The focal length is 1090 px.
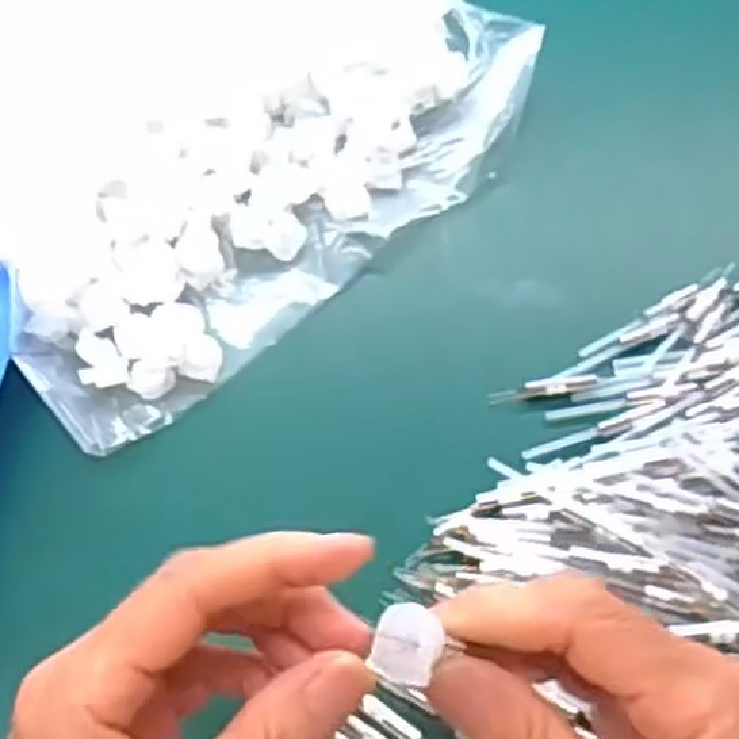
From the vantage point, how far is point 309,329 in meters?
0.463

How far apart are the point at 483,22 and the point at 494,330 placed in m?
0.165

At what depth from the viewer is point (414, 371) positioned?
0.469 meters

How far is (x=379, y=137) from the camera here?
0.513 m

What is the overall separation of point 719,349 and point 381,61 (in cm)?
21.0

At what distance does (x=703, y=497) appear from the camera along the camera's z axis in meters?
0.411

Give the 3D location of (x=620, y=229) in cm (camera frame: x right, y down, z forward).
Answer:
(11.2, -6.3, 51.2)

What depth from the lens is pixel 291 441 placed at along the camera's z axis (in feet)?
1.483

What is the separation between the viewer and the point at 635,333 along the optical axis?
1.515ft

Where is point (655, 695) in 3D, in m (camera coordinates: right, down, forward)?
(0.065, 0.075, 0.263)

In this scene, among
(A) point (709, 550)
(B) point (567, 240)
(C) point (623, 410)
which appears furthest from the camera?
(B) point (567, 240)

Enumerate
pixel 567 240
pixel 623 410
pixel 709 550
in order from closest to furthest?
pixel 709 550 < pixel 623 410 < pixel 567 240

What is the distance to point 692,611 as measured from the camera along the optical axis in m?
0.388

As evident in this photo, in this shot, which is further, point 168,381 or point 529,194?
point 529,194

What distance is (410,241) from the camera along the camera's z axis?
49.4 cm

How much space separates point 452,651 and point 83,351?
215mm

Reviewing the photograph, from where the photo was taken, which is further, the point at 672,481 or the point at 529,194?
the point at 529,194

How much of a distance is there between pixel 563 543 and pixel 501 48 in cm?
25.8

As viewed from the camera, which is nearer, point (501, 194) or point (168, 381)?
point (168, 381)

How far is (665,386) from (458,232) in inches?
4.55

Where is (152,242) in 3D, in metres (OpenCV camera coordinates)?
(-0.094, -0.055, 0.463)

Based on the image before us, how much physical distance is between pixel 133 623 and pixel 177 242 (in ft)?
0.811

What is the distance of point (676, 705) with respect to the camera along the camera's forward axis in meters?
0.261
